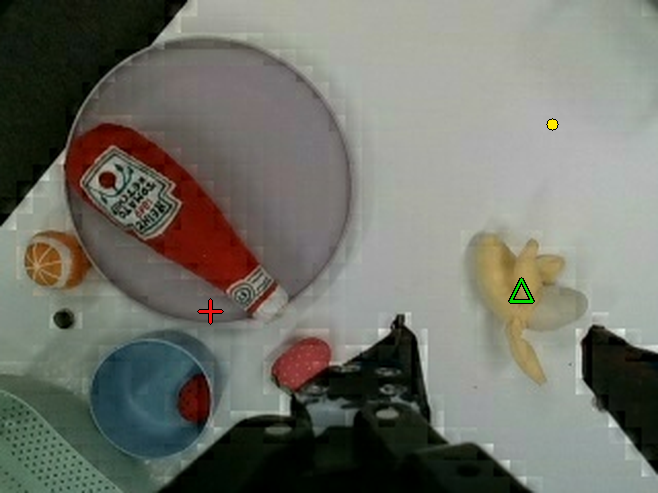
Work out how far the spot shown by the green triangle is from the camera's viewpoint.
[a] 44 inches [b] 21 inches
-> b
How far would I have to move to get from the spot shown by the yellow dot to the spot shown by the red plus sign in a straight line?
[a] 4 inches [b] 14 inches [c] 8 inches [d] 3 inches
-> b
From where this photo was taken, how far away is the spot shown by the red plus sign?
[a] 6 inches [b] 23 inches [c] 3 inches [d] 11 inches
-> b
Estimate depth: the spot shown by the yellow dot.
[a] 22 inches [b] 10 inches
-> a
